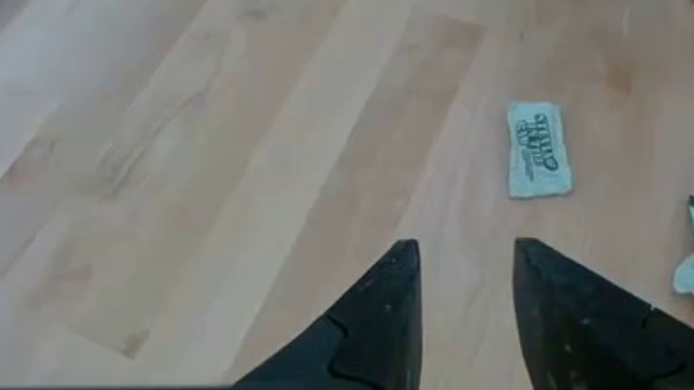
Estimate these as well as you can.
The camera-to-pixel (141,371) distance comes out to 0.288 m.
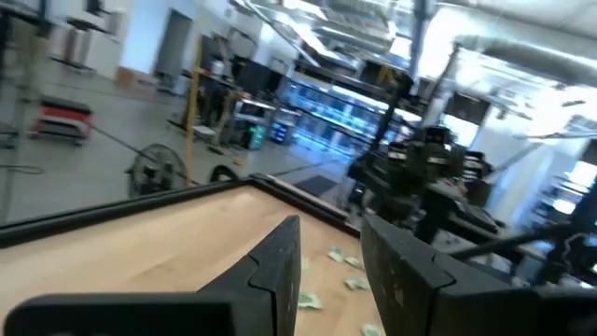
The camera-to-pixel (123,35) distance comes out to 5.014 m.
